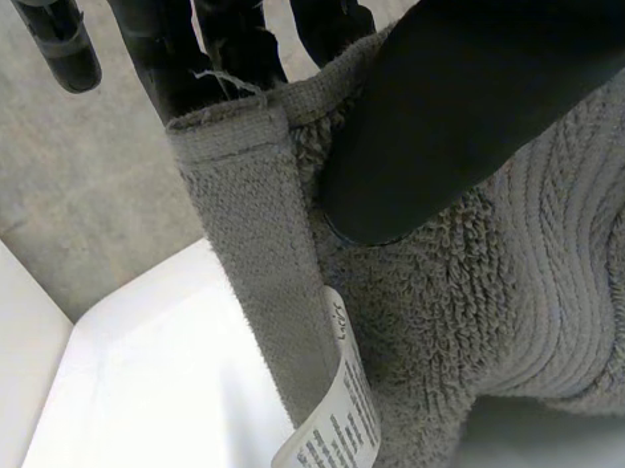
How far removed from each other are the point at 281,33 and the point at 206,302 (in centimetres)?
34.6

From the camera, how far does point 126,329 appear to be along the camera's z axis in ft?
1.815

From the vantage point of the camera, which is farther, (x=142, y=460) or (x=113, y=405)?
(x=113, y=405)

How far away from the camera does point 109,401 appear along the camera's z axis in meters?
0.443

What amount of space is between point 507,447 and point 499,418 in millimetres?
16

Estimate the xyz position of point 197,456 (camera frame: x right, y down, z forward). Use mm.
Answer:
(-73, 141, 327)

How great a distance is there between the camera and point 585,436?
0.219 meters

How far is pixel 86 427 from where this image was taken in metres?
0.425

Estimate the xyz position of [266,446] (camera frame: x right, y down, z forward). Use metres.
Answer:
(-0.027, 0.125, 0.305)

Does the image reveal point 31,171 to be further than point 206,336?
Yes

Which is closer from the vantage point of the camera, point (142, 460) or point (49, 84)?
point (142, 460)

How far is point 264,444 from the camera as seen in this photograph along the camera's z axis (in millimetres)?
307

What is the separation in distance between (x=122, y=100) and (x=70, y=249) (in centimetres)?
20.2

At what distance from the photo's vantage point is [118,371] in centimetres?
48.0

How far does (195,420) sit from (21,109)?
1.452 feet

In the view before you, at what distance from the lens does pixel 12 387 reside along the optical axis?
478 millimetres

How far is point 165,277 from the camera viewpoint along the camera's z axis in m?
0.630
